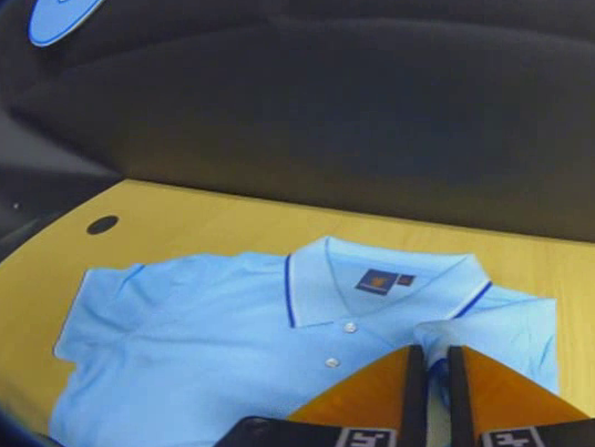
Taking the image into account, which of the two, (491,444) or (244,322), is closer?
(491,444)

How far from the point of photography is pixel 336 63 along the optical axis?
0.765 ft

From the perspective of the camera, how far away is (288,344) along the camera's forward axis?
0.850 feet

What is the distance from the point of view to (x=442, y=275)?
0.272m

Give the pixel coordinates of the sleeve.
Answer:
(496, 335)

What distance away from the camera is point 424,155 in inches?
10.65

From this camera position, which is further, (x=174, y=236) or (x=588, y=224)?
(x=174, y=236)

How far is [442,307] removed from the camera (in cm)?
24.3

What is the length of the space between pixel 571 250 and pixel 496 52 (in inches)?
10.22

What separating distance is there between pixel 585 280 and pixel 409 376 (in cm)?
26.5

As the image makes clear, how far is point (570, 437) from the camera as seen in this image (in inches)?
1.67

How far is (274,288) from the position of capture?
319 millimetres

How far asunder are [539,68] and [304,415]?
24.9cm

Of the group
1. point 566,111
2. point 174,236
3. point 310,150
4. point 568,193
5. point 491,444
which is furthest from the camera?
point 174,236

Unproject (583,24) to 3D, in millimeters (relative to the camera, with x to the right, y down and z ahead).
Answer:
(152, -147, 109)

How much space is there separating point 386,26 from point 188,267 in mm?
336

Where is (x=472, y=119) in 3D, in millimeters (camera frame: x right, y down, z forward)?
(125, -92, 216)

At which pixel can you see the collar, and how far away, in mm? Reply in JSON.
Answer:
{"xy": [377, 288], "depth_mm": 282}

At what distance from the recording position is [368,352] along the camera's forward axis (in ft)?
0.762
